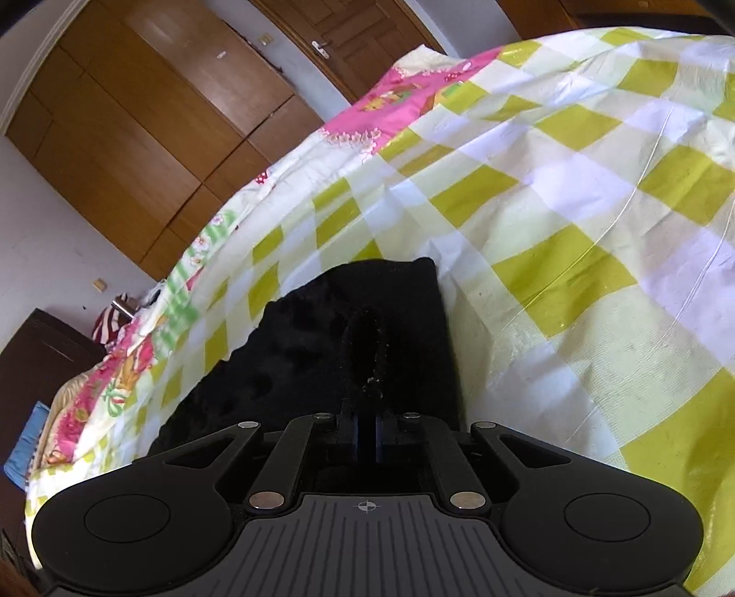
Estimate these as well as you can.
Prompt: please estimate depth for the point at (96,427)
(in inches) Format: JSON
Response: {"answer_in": 24.7}

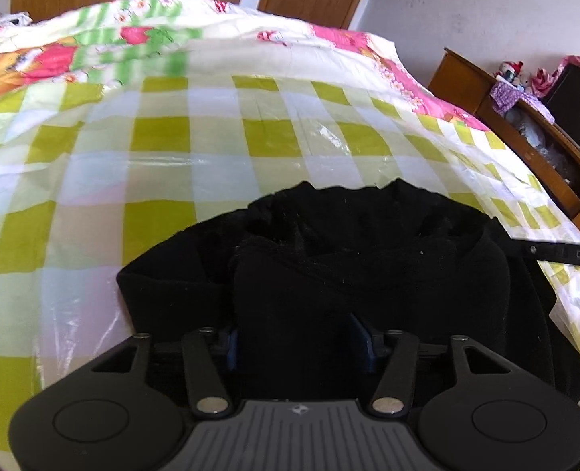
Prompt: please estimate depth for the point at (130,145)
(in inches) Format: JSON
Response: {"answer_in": 8.8}

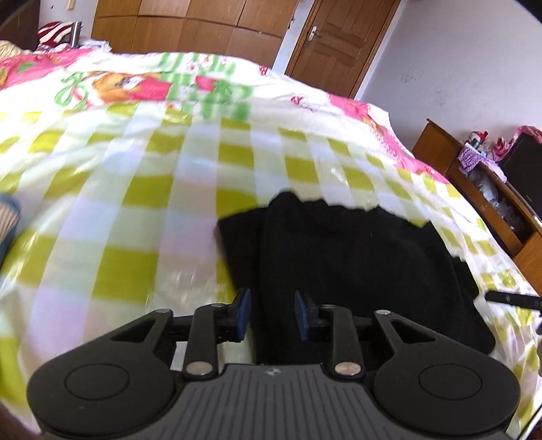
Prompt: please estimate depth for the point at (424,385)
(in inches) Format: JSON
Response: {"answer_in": 1.9}

